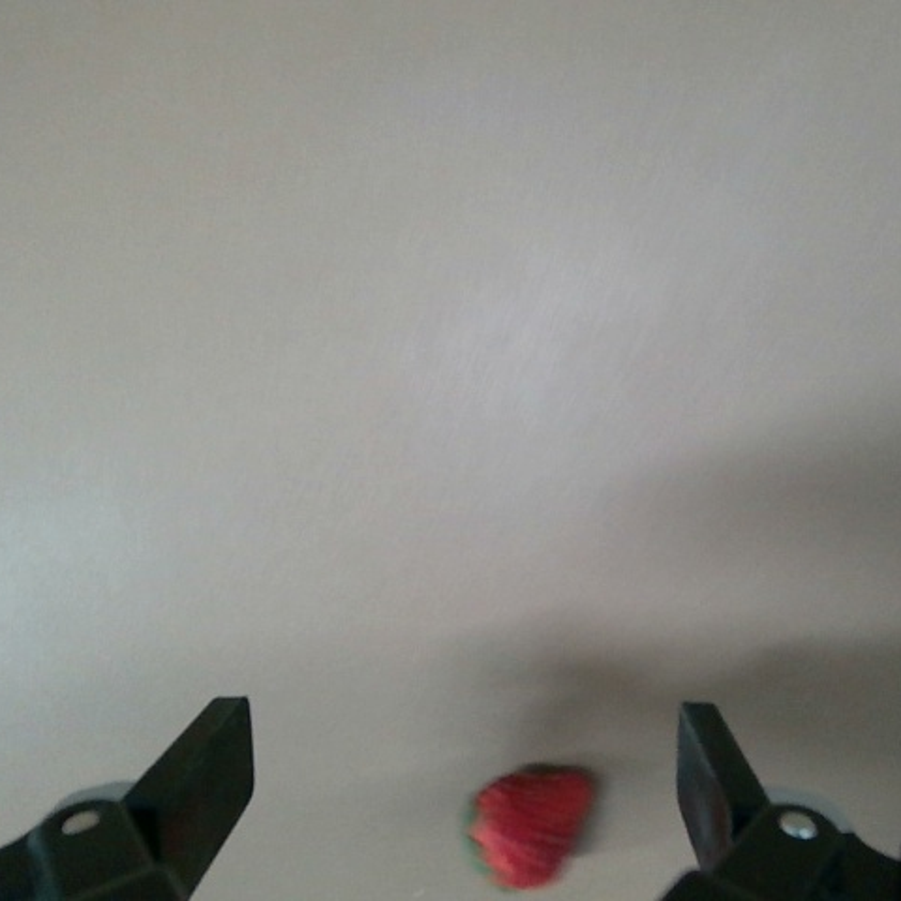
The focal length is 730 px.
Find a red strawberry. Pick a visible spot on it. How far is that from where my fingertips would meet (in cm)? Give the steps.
Where the fingertips would meet: pixel (473, 718), depth ≈ 16.4 cm
Red strawberry: pixel (530, 815), depth ≈ 20.8 cm
Forward = object depth - fingertip depth = 20.8 - 16.4 = 4.4 cm
Right of the fingertips ≈ 1.3 cm
Down from the fingertips ≈ 4.4 cm
Straight-line distance = sqrt(forward^2 + right^2 + down^2) = sqrt(4.4^2 + 1.3^2 + 4.4^2) = 6.4 cm
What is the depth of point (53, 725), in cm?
28.2
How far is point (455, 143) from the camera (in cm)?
21.3
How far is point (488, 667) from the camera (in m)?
0.22
